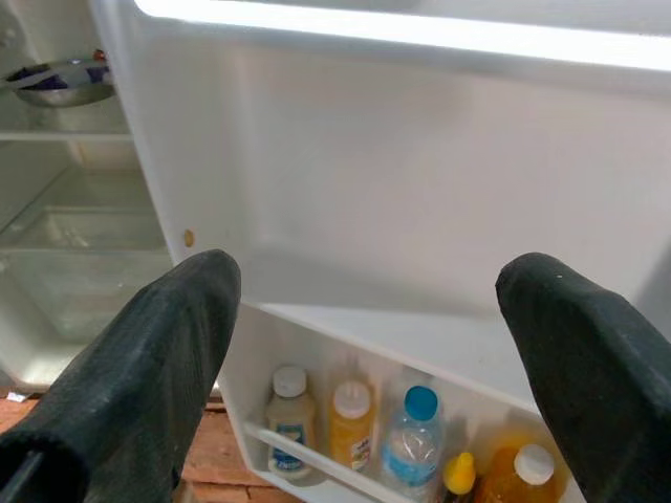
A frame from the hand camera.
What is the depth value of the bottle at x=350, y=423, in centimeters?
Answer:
Somewhere near 45.2 centimeters.
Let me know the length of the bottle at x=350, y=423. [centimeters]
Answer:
I'd say 9.6 centimeters.
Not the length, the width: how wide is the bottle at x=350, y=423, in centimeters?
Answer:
Best guess: 4.7 centimeters.
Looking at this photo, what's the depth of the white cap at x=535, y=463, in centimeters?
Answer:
Roughly 38.2 centimeters from the viewpoint.
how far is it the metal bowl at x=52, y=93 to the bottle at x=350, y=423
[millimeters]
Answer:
Roughly 557 millimeters in a straight line.
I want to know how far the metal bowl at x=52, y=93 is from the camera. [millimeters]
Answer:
That's 557 millimeters.
